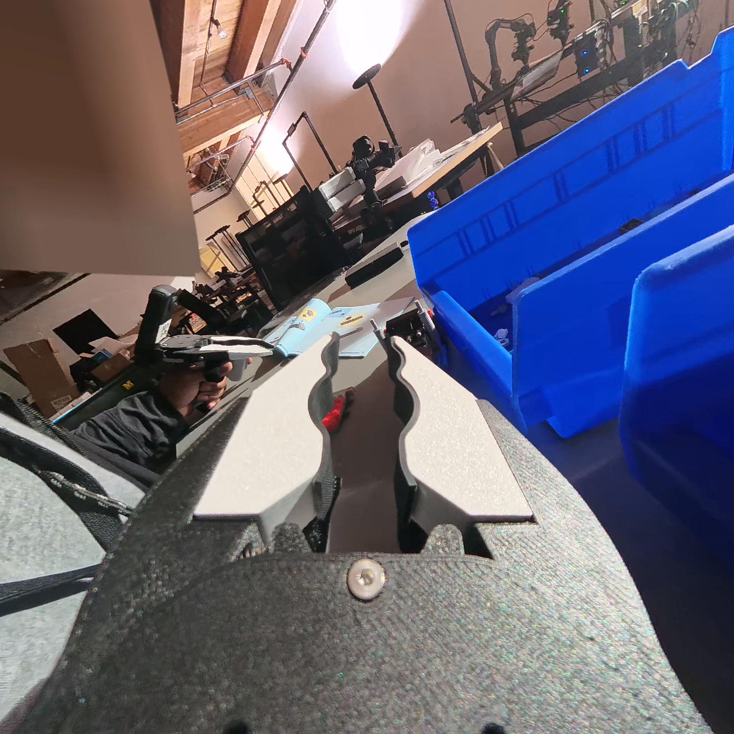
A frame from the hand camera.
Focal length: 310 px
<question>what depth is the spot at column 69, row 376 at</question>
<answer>approximately 2.13 metres</answer>
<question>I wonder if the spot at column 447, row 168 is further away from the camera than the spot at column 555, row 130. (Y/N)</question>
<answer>N</answer>
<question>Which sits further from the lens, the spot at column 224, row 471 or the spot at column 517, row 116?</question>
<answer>the spot at column 517, row 116</answer>
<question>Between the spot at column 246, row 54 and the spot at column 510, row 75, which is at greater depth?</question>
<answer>the spot at column 246, row 54</answer>
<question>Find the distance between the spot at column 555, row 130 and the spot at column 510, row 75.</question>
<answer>approximately 0.63 metres</answer>
